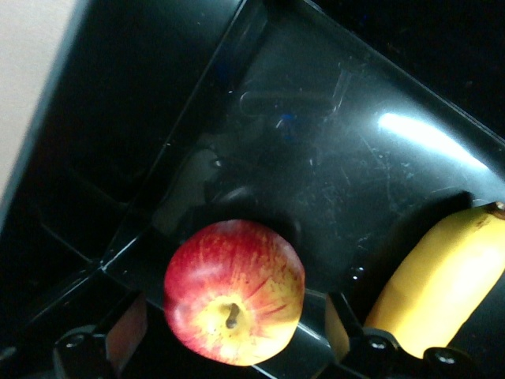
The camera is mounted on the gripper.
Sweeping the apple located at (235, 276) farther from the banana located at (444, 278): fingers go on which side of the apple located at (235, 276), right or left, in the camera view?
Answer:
right
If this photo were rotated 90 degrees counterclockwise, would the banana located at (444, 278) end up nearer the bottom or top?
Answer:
top
